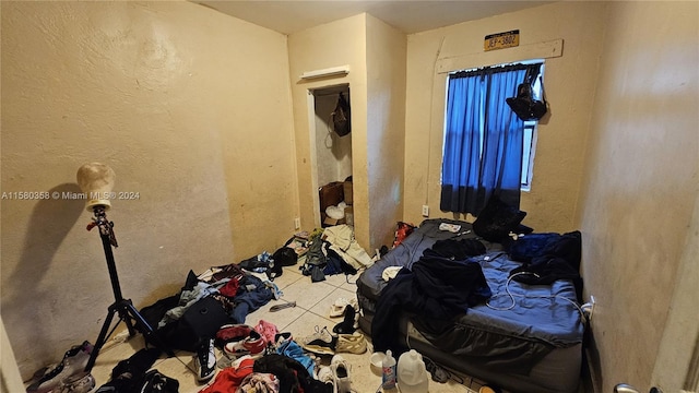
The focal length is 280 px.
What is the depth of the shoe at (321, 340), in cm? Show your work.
Opposite edges: (300, 341), (336, 341)
Physical size parallel to the image plane: about 24.7 cm
Apparent size = 336 - 300 = 36 px
Depth = focal length * physical size / apparent size = 280 * 24.7 / 36 = 192.1 cm
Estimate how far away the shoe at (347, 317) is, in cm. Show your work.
Opposite edges: (353, 306), (337, 334)
Physical size parallel to the image plane: about 23.9 cm
Apparent size = sqrt((353 - 337)^2 + (334 - 306)^2) = 32 px
Depth = focal length * physical size / apparent size = 280 * 23.9 / 32 = 209.1 cm
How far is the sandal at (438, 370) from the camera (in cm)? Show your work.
Opposite edges: (422, 358), (451, 376)
Physical size parallel to the image plane: about 20.4 cm
Apparent size = sqrt((451 - 422)^2 + (376 - 358)^2) = 34 px
Depth = focal length * physical size / apparent size = 280 * 20.4 / 34 = 168.0 cm
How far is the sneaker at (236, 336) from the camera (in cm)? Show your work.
Opposite edges: (215, 340), (252, 327)
Physical size parallel to the image plane: about 27.8 cm
Apparent size = sqrt((252 - 215)^2 + (340 - 327)^2) = 39 px
Depth = focal length * physical size / apparent size = 280 * 27.8 / 39 = 199.6 cm
